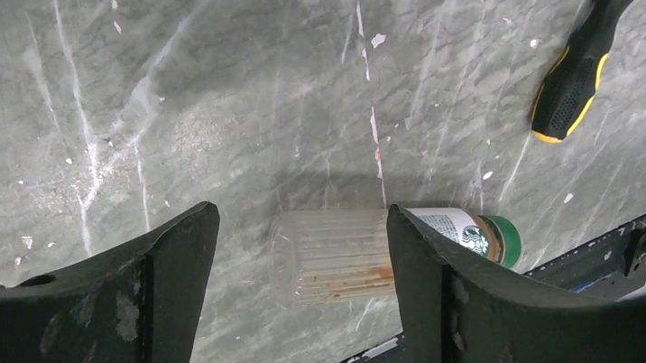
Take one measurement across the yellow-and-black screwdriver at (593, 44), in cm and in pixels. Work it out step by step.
Physical span ≈ 2.4 cm
Endpoints: (571, 33), (608, 52)
Span in the image = √((608 - 571)² + (52 - 33)²) = 42 px
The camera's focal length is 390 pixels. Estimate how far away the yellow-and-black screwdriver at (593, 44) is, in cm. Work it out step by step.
Distance = focal length × physical span / span in the image = 390 × 2.4 / 42 = 22.3 cm
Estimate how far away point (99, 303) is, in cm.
6.9
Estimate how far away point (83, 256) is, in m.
0.205
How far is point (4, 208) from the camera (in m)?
0.181
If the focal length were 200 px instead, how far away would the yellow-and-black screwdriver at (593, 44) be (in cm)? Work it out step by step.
Distance = focal length × physical span / span in the image = 200 × 2.4 / 42 = 11.4 cm
